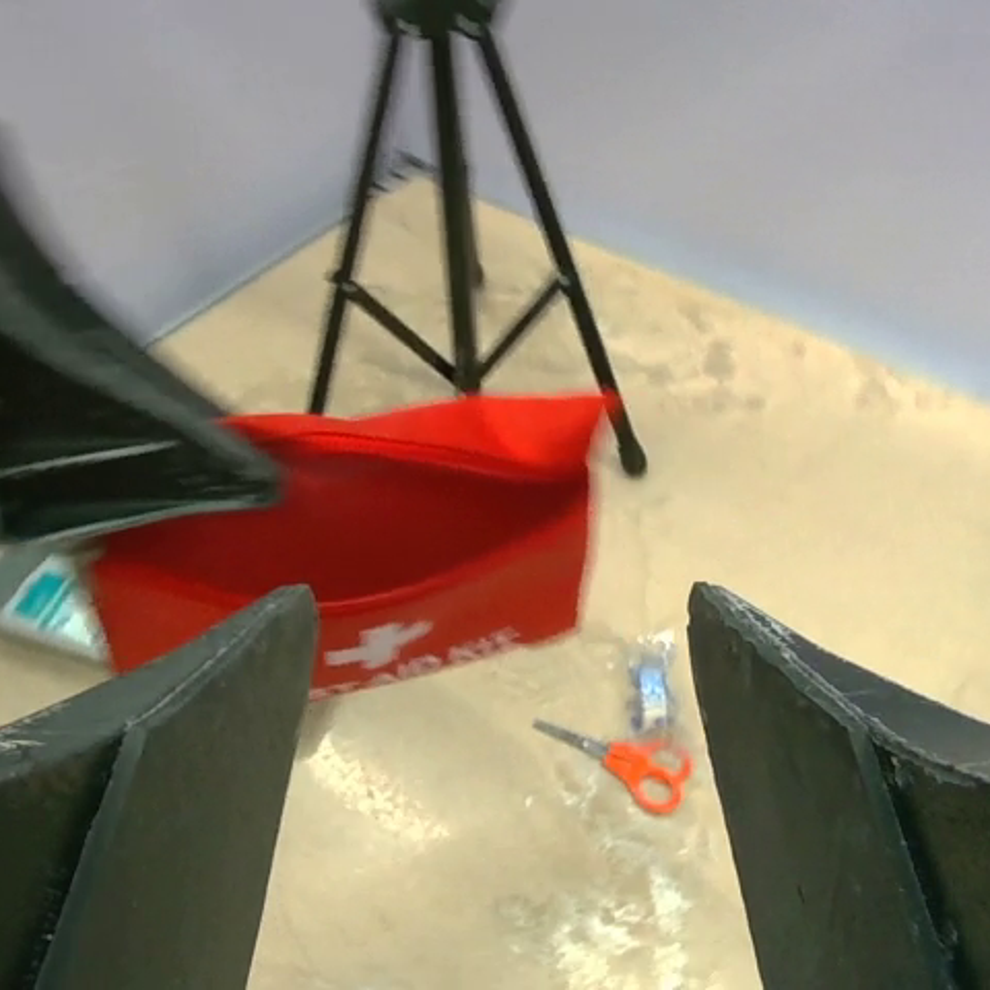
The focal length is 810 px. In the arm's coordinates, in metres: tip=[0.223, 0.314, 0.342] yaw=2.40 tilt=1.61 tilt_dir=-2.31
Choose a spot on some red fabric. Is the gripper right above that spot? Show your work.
Red fabric: pixel (430, 524)
Going straight down, the gripper lands at: (531, 987)
Offset right in the image ≈ -0.027 m
Offset up in the image ≈ 0.084 m
Image right, in the arm's axes = (cos(yaw), sin(yaw)) = (cos(2.40), sin(2.40)) = (-0.737, 0.675)
Image up, in the arm's axes = (-sin(yaw), cos(yaw)) = (-0.675, -0.737)
Move = offset right * image right + offset up * image up = -0.027 * (-0.737, 0.675) + 0.084 * (-0.675, -0.737) = (-0.037, -0.080) m
Target = tip + move = (0.223, 0.314) + (-0.037, -0.080) = (0.186, 0.234) m
Length of the move = sqrt((-0.037)^2 + (-0.080)^2) = 0.088 m
Lined up (within 0.02 m)? 0.088 >= 0.02, so no
